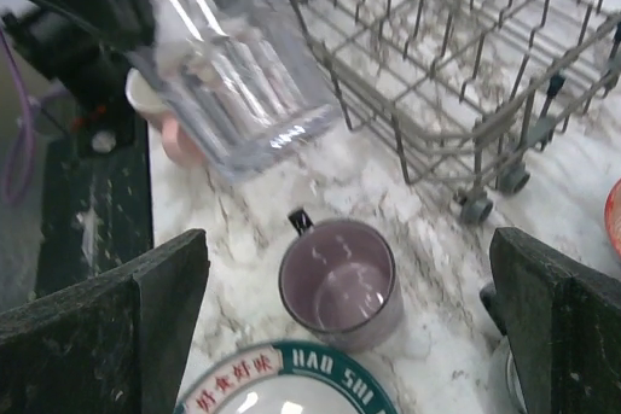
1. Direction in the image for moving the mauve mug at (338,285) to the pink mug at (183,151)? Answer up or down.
Up
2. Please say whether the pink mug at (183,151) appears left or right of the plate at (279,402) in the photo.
Left
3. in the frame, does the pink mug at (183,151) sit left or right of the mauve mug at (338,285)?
Left
